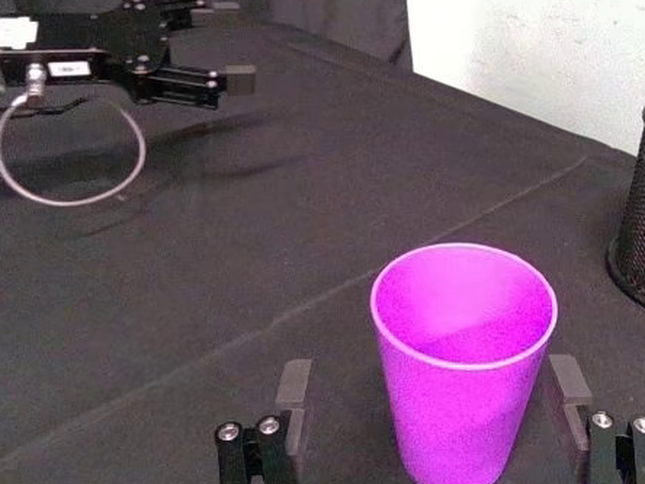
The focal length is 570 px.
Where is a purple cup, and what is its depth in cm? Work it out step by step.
Position in the image: (465, 314)
Endpoints: (451, 244), (497, 477)
Span in the image = sqrt((497 - 451)^2 + (477 - 244)^2) = 237 px
Real span: about 9.0 cm
Depth = focal length * real span / span in the image = 570 * 9.0 / 237 = 21.6 cm
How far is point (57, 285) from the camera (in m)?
0.33
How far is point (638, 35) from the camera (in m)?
0.72
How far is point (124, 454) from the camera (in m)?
0.24
